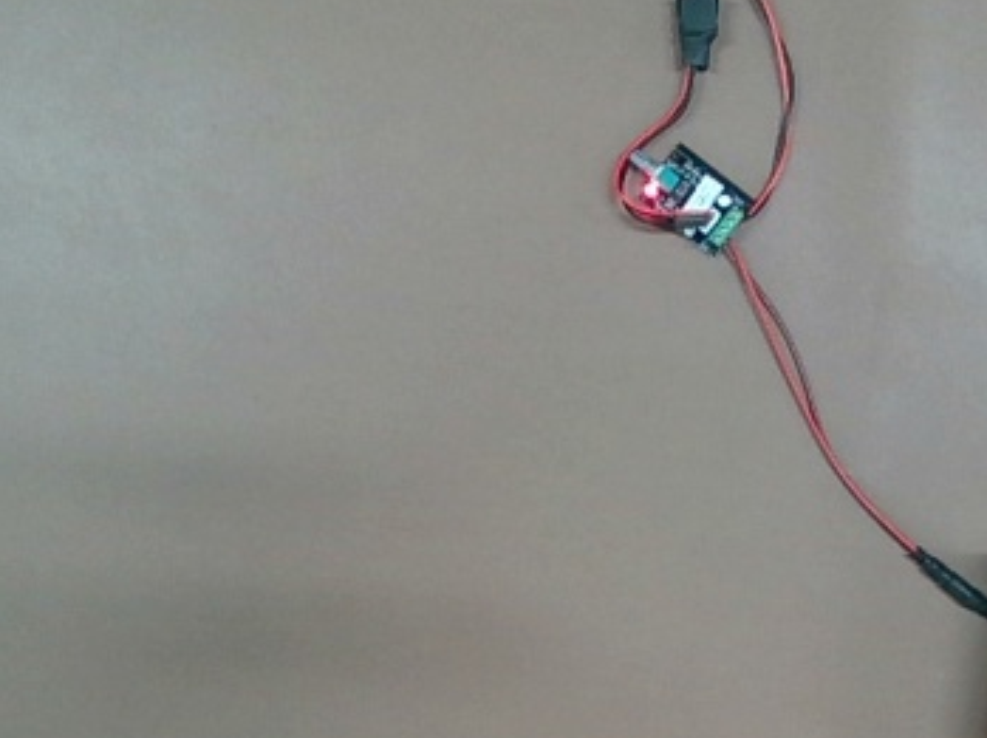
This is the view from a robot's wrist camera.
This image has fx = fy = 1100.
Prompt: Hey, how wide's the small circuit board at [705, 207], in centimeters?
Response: 3.5 cm

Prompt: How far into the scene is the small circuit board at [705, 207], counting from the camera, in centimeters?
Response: 55.2 cm

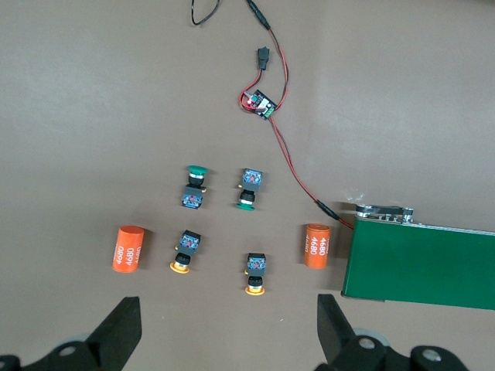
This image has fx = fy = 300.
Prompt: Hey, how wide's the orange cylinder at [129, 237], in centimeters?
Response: 4.5 cm

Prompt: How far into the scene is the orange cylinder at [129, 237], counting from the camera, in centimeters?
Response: 56.4 cm

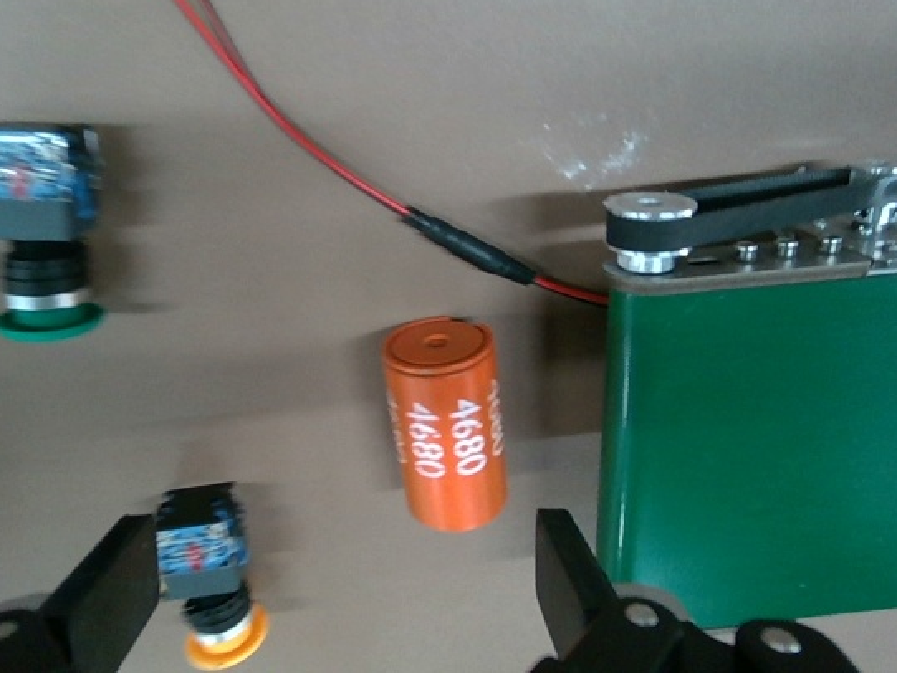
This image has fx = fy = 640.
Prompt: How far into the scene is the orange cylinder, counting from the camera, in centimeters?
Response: 24.7 cm

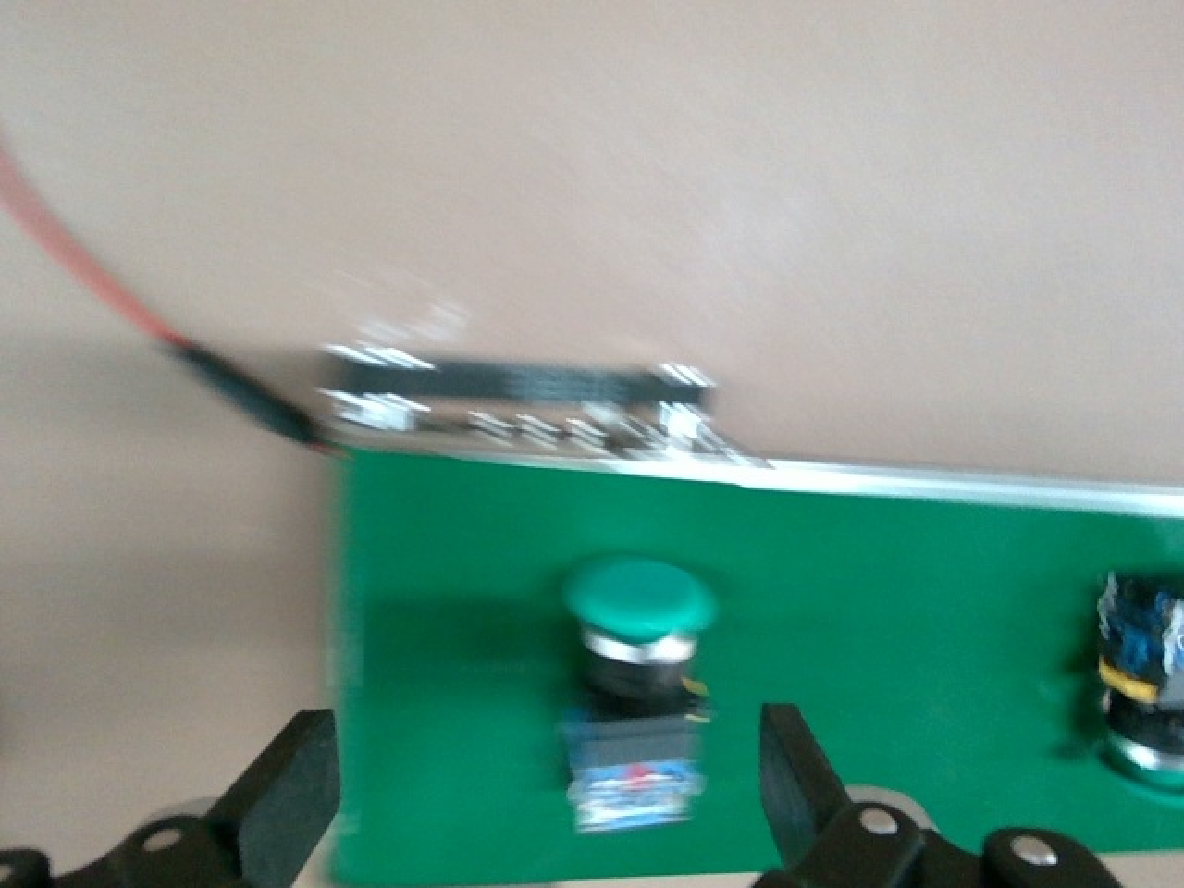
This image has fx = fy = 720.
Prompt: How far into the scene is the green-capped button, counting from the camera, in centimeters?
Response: 21.7 cm

